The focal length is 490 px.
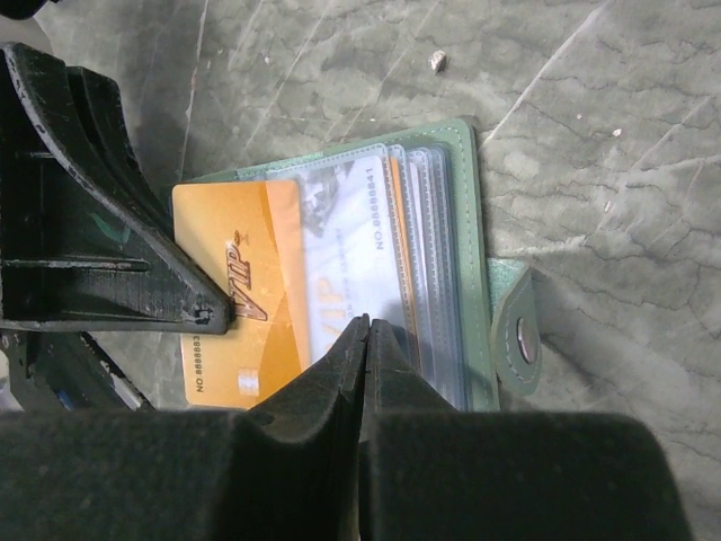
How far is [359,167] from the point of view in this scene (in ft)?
0.505

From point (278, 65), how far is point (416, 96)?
6.3 centimetres

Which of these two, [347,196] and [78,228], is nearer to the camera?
[347,196]

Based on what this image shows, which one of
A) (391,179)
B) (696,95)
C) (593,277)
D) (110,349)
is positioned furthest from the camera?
(110,349)

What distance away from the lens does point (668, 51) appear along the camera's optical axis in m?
0.107

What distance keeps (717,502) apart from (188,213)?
18.4 centimetres

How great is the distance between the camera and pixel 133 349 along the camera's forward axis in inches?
11.64

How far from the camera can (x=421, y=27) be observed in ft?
0.476

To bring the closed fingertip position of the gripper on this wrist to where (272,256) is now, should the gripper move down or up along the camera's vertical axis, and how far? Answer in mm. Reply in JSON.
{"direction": "up", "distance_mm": 23}

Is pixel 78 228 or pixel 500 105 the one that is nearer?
pixel 500 105

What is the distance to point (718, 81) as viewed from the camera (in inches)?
4.03

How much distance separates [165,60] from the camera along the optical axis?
0.228 metres

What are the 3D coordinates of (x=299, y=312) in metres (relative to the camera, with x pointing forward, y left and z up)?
(0.177, 0.022, -0.015)

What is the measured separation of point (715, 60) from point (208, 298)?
0.539ft

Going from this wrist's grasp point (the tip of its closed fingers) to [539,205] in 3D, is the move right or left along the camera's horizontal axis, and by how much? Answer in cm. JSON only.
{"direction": "right", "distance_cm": 4.6}

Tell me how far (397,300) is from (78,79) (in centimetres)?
15.5

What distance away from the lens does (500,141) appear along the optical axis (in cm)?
13.6

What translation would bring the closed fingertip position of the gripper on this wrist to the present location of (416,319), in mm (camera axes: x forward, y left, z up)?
(2, -14, 3)

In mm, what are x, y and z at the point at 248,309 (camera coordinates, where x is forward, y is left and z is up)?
(184, 41, -14)

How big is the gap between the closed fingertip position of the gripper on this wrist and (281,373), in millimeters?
52

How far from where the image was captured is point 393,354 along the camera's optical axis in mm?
110

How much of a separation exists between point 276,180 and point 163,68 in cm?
10.3

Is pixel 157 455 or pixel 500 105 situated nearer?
pixel 157 455

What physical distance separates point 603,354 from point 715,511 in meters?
0.046

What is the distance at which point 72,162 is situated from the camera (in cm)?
17.6

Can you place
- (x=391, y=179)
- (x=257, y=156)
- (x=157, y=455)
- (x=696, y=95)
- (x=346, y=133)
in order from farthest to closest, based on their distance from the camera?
(x=257, y=156) > (x=346, y=133) > (x=391, y=179) > (x=696, y=95) > (x=157, y=455)

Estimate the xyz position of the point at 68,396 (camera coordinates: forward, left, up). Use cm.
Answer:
(36.4, 21.1, -9.1)
